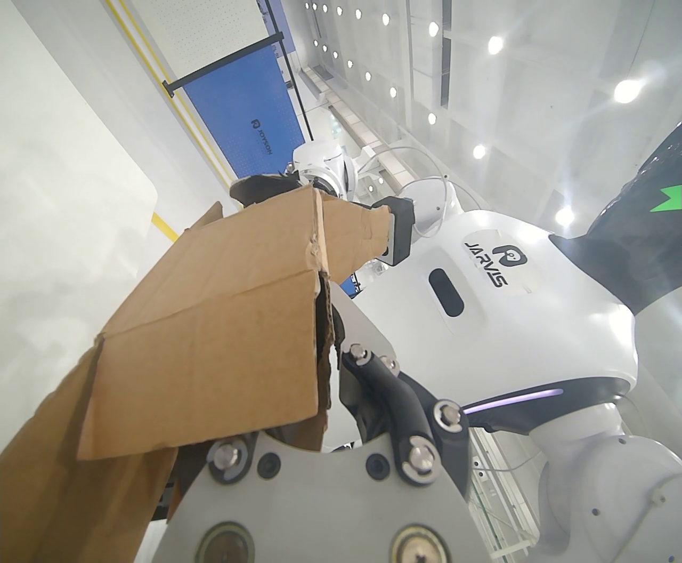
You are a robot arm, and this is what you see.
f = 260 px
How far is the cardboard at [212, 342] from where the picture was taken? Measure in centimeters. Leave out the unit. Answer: 7.8
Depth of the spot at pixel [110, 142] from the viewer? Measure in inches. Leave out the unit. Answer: 18.8
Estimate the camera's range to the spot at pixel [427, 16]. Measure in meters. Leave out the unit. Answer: 3.884
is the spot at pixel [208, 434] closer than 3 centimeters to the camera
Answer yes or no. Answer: no
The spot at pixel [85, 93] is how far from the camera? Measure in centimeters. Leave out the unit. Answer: 127.1
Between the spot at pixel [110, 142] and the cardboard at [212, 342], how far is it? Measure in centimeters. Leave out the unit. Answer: 63.8
